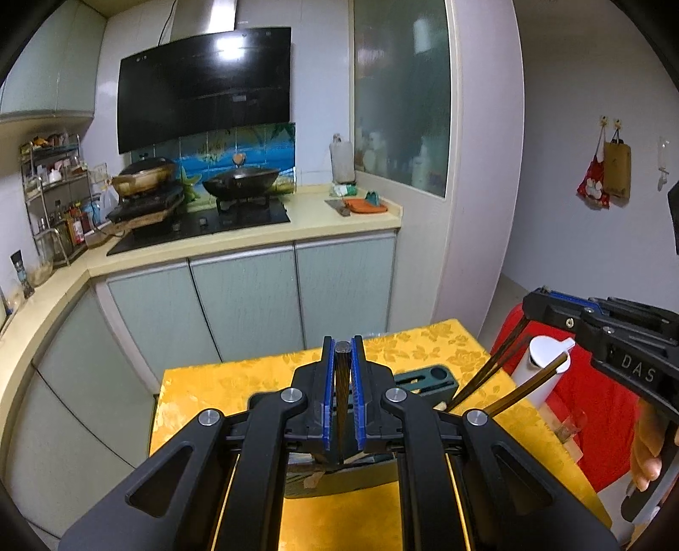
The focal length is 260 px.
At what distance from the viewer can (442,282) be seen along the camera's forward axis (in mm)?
769

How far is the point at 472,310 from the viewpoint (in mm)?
898

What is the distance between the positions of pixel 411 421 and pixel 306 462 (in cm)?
15.3

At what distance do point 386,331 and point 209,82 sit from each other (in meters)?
1.420

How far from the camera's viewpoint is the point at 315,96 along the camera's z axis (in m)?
1.079

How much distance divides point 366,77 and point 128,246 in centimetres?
124.2

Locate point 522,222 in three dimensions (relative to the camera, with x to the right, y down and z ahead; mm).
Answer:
(1460, -468, 1671)

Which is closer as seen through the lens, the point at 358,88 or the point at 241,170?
the point at 241,170

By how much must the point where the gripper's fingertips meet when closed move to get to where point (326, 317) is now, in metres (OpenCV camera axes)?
(-0.051, 0.111, 0.915)

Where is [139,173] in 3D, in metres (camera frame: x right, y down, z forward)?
(-0.735, -0.399, 0.692)

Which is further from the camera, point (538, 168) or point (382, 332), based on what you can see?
point (538, 168)

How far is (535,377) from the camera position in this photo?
180 mm

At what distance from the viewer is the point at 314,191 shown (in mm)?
1330

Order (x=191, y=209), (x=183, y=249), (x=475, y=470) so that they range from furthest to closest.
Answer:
1. (x=191, y=209)
2. (x=183, y=249)
3. (x=475, y=470)

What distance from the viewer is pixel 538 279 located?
5.314 feet

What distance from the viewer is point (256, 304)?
35.95 inches

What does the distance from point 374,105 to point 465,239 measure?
0.712 m

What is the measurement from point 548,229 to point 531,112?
904mm

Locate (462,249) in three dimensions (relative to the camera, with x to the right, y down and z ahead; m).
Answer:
(0.378, -0.099, 0.732)

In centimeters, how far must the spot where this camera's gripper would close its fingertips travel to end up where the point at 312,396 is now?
5.0

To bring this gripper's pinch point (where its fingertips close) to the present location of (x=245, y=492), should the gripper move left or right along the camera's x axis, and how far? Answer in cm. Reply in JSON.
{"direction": "left", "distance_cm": 2.0}

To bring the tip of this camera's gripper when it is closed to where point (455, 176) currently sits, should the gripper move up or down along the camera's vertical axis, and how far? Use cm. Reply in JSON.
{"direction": "up", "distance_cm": 31.3}

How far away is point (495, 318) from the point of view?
5.064 ft

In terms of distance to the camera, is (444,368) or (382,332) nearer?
(444,368)

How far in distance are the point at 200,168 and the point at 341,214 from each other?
77.1 cm

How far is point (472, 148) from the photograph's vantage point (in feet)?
1.888

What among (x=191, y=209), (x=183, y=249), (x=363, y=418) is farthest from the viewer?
(x=191, y=209)
